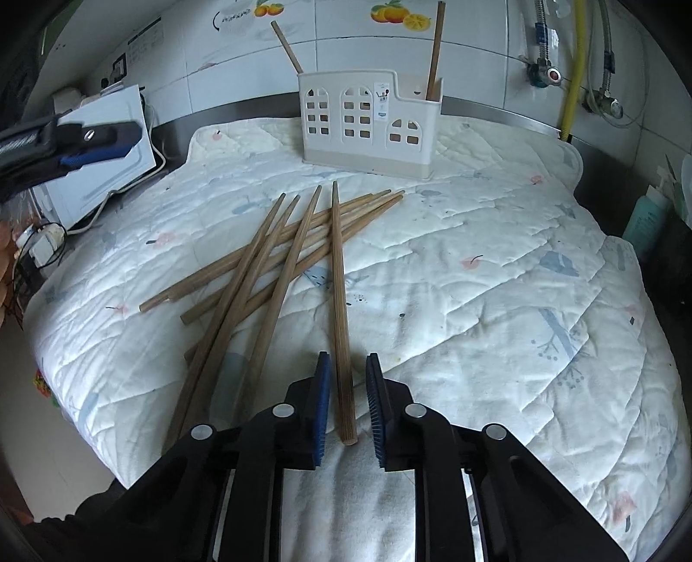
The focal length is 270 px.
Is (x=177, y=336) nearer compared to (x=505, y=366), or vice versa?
(x=505, y=366)

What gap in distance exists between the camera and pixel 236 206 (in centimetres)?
26.2

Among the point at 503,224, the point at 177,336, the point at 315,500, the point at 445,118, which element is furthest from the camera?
the point at 445,118

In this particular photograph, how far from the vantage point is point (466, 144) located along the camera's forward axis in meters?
0.347

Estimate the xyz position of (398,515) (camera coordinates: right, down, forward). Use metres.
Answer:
(0.021, 0.087, 0.076)

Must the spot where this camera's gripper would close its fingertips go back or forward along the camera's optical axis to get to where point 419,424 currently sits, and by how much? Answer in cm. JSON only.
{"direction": "back", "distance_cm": 6.0}

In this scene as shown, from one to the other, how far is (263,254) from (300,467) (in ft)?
0.507

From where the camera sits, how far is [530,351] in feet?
0.413

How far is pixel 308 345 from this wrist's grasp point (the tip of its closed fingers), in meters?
0.024

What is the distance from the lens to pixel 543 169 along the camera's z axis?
1.057 ft

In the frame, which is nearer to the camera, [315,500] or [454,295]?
[315,500]

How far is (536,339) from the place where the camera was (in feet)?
0.429

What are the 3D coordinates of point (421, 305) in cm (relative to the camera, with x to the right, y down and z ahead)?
(4.5, 0.7, 15.5)

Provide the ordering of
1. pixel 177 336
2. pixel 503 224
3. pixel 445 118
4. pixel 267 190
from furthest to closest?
pixel 445 118 > pixel 267 190 > pixel 503 224 > pixel 177 336

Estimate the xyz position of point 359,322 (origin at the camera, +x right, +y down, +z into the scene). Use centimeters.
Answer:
(0.8, 1.6, 14.8)

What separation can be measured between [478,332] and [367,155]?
10.63 inches

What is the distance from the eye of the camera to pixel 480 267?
0.590ft

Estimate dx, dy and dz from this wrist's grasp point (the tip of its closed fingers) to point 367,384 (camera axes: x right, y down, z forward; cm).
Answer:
(0.8, 0.2, -1.9)

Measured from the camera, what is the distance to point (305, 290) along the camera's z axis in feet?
0.554

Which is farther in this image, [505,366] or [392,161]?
[392,161]

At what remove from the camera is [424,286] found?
0.167 metres

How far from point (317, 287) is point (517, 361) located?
0.131m

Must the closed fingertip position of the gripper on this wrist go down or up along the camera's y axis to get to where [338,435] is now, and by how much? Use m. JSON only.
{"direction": "down", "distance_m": 0.025}

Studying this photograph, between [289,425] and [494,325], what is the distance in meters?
0.129

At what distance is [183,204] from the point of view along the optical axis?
28.6 cm

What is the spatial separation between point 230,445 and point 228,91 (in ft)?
2.038

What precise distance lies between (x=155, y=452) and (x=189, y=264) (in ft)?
0.493
